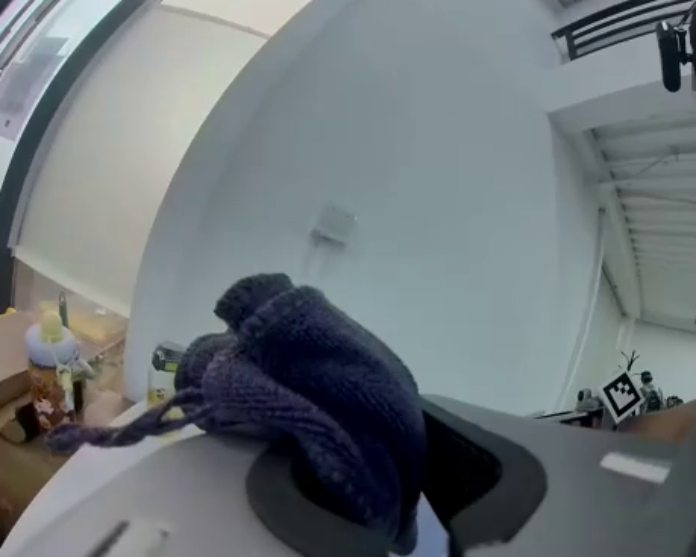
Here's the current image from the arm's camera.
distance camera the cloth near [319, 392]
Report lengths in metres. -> 0.075 metres
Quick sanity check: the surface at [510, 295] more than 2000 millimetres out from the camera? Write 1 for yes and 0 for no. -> 0
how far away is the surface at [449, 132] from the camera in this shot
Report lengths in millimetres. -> 628 millimetres
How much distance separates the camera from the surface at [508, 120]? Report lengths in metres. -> 0.712 metres
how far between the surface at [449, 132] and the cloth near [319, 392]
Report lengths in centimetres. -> 82.8 centimetres
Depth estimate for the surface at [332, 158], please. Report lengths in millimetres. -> 534 millimetres
